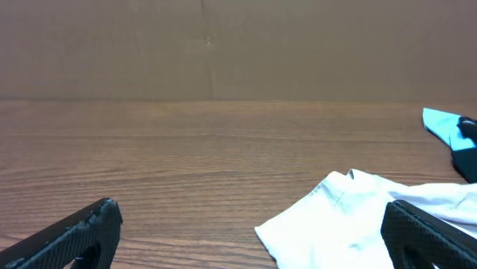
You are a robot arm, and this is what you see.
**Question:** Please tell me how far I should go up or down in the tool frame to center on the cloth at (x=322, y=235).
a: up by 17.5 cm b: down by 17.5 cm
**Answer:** b

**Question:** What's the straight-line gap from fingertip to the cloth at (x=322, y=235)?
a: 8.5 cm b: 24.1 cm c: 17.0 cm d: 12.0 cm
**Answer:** b

